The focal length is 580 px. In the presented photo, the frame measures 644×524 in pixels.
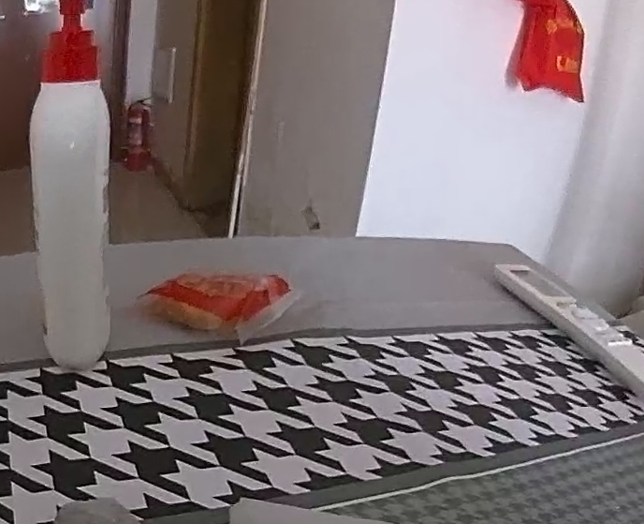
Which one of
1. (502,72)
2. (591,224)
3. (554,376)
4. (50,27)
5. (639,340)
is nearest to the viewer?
(554,376)

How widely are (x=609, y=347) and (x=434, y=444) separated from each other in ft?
0.683

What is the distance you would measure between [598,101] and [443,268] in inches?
56.86

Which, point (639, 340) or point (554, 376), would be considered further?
point (639, 340)

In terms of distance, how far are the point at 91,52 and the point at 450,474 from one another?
262mm

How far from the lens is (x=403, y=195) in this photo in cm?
146.7

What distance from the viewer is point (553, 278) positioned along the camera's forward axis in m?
0.568

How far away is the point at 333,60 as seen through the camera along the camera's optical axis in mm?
1512

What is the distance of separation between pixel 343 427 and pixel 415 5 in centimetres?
123.4

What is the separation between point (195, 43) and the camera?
2.630m

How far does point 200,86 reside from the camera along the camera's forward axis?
2619 mm

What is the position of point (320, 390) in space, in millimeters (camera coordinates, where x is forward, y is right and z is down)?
(300, 0, 68)

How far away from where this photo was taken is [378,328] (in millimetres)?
380

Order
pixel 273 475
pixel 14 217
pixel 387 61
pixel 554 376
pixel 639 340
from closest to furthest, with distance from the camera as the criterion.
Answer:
pixel 273 475
pixel 554 376
pixel 639 340
pixel 387 61
pixel 14 217

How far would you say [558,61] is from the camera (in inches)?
54.06

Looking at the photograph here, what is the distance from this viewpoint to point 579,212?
1.774m

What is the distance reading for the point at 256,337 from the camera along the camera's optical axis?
33.8 cm

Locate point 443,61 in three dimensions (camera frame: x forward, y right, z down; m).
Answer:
(1.354, 0.306, -0.507)

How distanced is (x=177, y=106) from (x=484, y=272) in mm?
2700

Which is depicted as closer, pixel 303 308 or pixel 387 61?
pixel 303 308

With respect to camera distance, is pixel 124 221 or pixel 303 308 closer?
pixel 303 308

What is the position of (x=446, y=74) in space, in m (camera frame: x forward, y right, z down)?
(1.374, 0.317, -0.480)

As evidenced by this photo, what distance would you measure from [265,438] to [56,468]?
0.096m
